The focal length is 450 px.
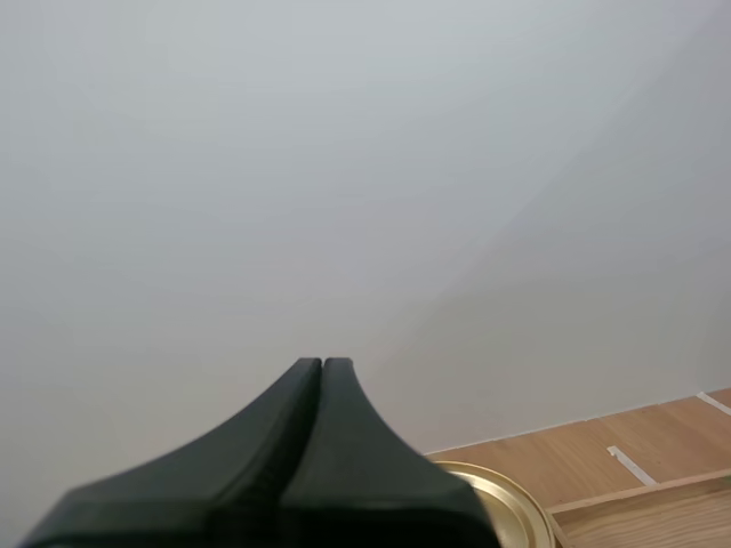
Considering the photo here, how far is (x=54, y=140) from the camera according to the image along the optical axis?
42.8 centimetres

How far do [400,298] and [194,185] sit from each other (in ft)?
0.820

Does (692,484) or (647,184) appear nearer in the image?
(692,484)

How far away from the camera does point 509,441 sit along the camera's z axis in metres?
0.544

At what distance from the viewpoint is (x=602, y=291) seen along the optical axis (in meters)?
0.530

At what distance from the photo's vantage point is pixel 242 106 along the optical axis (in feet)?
1.439

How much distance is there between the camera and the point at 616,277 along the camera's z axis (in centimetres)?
52.8

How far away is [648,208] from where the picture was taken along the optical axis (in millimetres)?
514

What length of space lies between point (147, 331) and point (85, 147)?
198mm

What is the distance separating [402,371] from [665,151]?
393 mm

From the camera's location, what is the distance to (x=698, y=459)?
18.23 inches

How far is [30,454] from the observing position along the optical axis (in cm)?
49.7

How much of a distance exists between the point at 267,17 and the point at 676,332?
0.594 metres

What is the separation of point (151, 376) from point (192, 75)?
323 mm

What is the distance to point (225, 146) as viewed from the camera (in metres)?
0.447

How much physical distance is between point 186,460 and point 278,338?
1.454ft

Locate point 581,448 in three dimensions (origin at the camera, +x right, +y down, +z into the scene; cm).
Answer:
(24.1, 20.6, 51.0)

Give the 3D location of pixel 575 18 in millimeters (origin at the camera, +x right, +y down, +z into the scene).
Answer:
(208, -260, 453)

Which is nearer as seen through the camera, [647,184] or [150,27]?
[150,27]

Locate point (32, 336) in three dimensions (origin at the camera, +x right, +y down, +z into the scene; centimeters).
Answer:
(-36.4, 7.0, 46.9)
